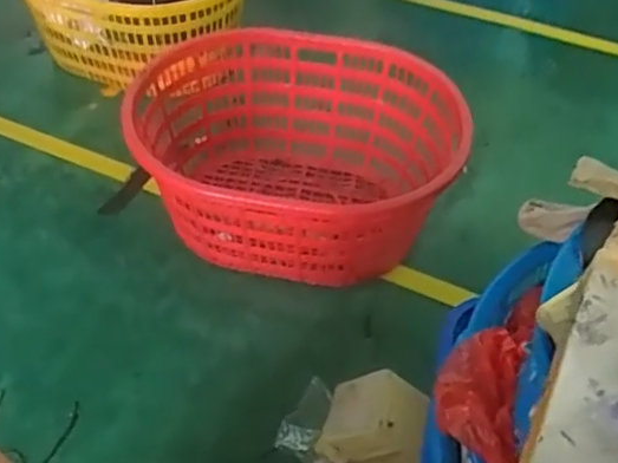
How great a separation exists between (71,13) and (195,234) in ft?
2.359

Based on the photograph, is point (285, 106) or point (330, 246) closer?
point (330, 246)

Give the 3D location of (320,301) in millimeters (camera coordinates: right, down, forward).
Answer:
(22, 135, 1310)

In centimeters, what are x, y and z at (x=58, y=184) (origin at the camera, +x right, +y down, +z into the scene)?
(-56.7, -10.6, 152.8)

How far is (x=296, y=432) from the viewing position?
110.9cm

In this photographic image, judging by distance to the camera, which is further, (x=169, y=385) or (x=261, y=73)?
(x=261, y=73)

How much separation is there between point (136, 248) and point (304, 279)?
0.365 meters

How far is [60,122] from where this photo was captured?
1.723 meters

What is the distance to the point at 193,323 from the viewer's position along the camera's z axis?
50.08 inches

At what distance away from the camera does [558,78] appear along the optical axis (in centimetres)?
176.9

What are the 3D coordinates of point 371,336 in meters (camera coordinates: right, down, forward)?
(0.114, 0.191, 1.251)

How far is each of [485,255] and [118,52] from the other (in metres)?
0.985

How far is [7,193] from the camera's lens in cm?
151.0

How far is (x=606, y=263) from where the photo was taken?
0.443 m

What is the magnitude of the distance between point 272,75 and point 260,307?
1.655 ft

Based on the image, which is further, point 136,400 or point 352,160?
point 352,160

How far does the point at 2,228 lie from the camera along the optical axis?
1.457 m

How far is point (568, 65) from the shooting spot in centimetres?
182.1

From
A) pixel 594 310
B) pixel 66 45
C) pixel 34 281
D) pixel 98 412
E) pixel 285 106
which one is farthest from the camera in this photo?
pixel 66 45

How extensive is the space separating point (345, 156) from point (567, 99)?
0.638 meters

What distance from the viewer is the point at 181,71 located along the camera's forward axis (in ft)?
4.762

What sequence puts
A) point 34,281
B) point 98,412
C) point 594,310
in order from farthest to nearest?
point 34,281 > point 98,412 > point 594,310

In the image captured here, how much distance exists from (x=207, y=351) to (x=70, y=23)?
92.7cm
